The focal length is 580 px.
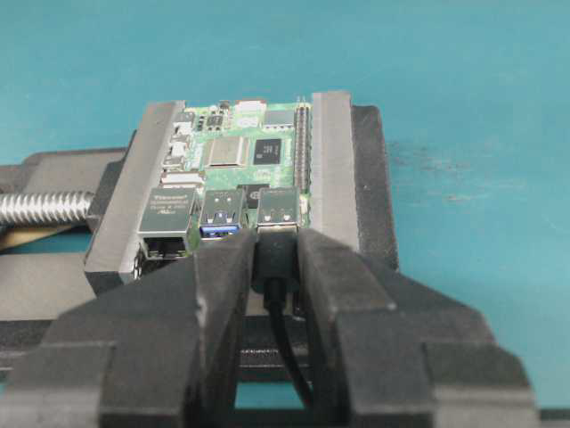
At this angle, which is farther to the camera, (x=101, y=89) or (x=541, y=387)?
(x=101, y=89)

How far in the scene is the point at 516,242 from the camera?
0.825ft

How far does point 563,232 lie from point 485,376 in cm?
20.9

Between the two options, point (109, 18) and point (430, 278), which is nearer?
point (430, 278)

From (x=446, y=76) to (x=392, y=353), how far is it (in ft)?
1.027

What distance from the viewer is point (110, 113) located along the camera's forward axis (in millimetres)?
364

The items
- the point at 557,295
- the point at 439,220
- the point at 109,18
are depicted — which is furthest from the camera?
the point at 109,18

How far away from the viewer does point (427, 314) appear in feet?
0.275

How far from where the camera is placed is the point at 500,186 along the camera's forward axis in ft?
0.913

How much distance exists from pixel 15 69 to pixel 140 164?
0.867ft

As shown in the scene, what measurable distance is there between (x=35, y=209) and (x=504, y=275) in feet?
0.632

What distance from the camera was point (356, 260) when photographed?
0.114 m

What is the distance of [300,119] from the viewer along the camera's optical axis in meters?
0.235

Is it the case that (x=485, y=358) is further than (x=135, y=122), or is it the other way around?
(x=135, y=122)

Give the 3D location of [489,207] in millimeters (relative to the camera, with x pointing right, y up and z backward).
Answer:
(97, 7, -269)

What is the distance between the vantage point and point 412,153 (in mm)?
303

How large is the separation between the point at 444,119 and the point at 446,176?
5.1cm

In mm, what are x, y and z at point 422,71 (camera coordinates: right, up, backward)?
(88, 94, -362)

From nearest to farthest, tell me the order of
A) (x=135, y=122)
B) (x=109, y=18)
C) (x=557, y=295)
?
(x=557, y=295)
(x=135, y=122)
(x=109, y=18)

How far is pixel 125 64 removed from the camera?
0.412 meters

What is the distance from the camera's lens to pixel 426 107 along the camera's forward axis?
33.3 cm

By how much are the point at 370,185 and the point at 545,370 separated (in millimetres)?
90

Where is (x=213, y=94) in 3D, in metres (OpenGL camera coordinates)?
(-0.043, 0.081, -0.369)
